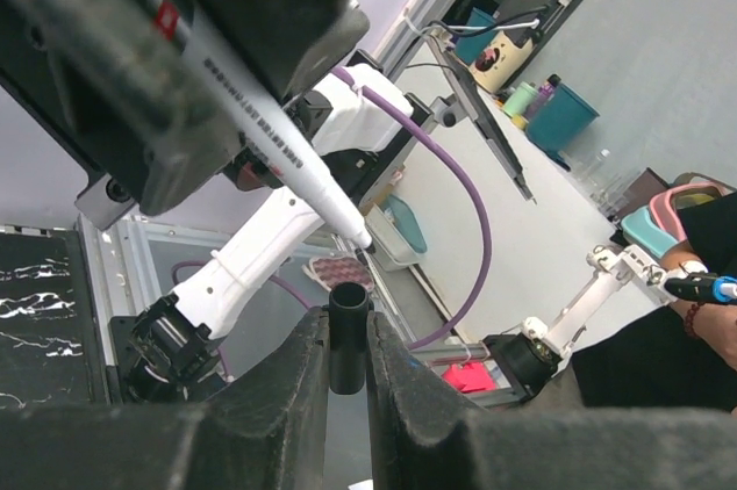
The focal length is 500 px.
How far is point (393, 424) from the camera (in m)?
0.068
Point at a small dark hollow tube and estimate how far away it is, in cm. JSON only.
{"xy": [350, 305], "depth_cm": 14.0}
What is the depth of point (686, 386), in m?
0.892
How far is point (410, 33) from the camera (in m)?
0.685
